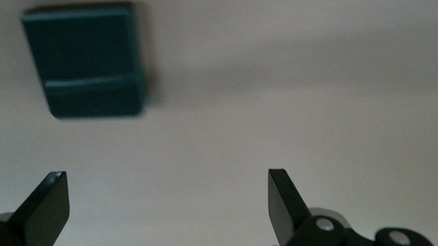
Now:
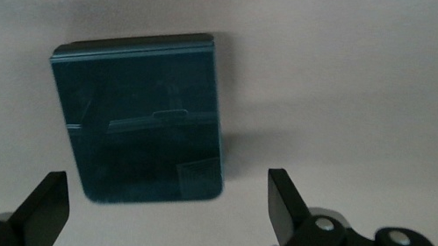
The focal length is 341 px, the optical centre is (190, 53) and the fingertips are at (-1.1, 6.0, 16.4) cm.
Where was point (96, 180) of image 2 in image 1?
[61, 107]
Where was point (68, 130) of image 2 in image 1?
[38, 72]
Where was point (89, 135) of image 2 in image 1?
[57, 77]
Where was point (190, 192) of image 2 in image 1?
[120, 110]
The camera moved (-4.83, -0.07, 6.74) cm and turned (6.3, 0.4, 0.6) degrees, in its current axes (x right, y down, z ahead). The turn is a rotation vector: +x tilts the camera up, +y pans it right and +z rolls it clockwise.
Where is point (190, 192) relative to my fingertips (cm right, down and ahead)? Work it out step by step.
Same point in image 1: (120, 110)
Lens distortion: small
Corrected for the turn = (120, 110) rotated by (-6.3, -0.4, -0.6) degrees = (117, 150)
Disparity in x = 117 − 190 = -73 px
Pixels from centre = 117 − 190 = -73 px
Depth = (focal length × move right − pixels from centre × move ahead) / disparity = (341 × (-4.83) − (-73) × 6.74) / (-73) = (-1647.03 − (-492.02)) / (-73) = -1155.01 / (-73) = 15.8 cm
Right of the camera = (x − centre x) × depth / focal length = (190 − 190) × 15.8 / 341 = 0.0 cm
Down from the camera = (y − centre y) × depth / focal length = (192 − 53) × 15.8 / 341 = 6.4 cm
From the fingertips = (right, down, depth) − fingertips = (0.0, 6.4, 15.8) − (-1.1, 6.0, 16.4) = (1.1, 0.4, -0.6) cm
Between the fingers? yes
